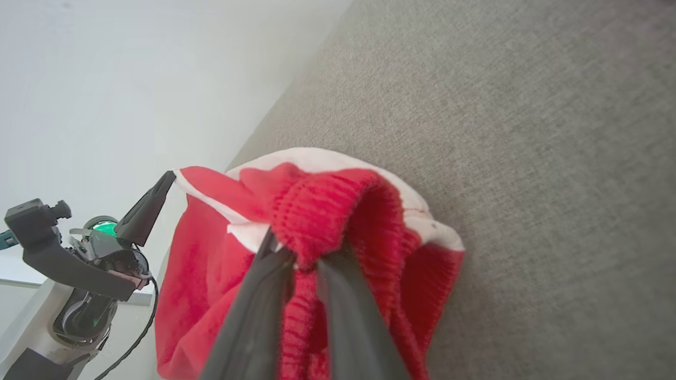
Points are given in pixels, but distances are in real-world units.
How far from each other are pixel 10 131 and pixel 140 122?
240 millimetres

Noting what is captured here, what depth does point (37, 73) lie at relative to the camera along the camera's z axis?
401mm

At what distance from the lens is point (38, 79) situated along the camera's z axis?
409mm

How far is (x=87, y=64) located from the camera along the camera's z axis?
40.2 cm

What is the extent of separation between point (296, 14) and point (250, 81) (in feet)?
0.420

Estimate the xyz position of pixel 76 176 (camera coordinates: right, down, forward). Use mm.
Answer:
(-551, -27, 604)

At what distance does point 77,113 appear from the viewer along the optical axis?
0.472m

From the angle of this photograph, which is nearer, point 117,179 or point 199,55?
point 199,55

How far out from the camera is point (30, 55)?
37.6cm

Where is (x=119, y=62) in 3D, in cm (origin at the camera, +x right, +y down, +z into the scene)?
(-30.8, -18.1, 40.6)

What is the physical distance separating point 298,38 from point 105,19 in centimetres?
24.6

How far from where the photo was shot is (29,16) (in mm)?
334

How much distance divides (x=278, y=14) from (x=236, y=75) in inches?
4.56

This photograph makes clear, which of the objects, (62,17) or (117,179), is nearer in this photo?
(62,17)

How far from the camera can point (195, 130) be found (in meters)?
0.537

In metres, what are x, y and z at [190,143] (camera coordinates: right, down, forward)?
(-0.279, -0.087, 0.565)

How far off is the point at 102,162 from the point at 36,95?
6.85 inches

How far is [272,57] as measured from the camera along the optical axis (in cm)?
43.5

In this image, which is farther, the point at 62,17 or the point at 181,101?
the point at 181,101

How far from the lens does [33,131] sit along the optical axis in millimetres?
492

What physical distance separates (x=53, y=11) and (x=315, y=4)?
12.81 inches
